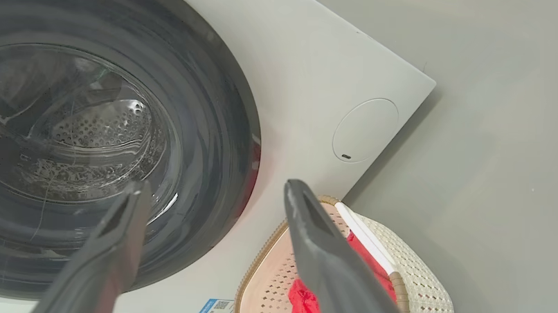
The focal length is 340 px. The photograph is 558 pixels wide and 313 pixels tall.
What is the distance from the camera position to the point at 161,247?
0.480 metres

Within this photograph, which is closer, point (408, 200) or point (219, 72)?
point (219, 72)

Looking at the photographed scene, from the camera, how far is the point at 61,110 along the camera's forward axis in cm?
40.9

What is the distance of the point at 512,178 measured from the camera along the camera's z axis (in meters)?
0.444

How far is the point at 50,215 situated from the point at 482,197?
59.3cm

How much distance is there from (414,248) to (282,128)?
25.5cm

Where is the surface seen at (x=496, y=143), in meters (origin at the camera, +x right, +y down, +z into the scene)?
(0.273, -0.015, 0.474)

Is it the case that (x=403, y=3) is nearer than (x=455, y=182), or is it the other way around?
(x=455, y=182)

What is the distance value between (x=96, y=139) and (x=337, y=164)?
0.357m

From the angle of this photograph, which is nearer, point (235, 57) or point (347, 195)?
point (235, 57)

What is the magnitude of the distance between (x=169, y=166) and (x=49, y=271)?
0.816 ft

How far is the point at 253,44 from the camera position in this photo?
0.411 metres

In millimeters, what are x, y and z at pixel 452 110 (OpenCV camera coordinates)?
(248, -66, 542)

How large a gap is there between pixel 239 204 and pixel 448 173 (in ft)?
0.968

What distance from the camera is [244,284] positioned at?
54.6 cm

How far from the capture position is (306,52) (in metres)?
0.442

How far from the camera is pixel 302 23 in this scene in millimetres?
422

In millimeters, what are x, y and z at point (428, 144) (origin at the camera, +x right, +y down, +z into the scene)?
(221, -17, 554)

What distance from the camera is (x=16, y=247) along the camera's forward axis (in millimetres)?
434

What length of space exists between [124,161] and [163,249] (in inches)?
5.59

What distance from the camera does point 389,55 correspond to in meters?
0.491
